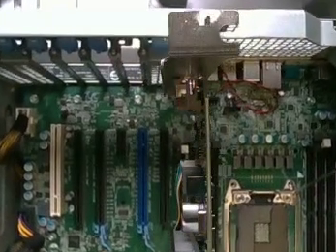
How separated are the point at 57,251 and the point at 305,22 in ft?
0.955

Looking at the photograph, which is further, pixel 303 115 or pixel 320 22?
pixel 303 115

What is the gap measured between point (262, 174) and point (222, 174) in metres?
0.040

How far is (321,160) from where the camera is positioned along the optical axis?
0.373 m

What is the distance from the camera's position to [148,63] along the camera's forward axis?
27.3cm

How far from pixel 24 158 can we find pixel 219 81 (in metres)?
0.202

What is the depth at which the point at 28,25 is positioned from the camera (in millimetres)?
219

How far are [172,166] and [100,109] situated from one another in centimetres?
8.9

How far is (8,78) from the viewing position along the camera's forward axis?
32.5 centimetres

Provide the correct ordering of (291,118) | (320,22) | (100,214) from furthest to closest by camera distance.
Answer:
(291,118) > (100,214) > (320,22)

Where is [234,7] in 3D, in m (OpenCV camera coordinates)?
(0.068, -0.121, 0.394)

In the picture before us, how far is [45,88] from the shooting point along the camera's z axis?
1.206ft

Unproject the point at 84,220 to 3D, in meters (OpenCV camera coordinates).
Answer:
(-0.080, 0.091, 0.362)

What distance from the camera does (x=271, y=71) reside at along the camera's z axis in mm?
349

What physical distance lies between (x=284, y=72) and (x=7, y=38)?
24.8cm

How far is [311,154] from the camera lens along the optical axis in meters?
0.374

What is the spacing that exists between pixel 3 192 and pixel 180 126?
173 mm

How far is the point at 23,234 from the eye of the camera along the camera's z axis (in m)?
0.325

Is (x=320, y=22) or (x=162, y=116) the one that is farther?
(x=162, y=116)

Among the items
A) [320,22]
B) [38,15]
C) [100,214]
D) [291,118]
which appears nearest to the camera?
[38,15]

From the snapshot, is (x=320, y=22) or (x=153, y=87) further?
(x=153, y=87)

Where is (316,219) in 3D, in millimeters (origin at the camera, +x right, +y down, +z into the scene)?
(145, 92, 372)

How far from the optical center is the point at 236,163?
0.368 metres
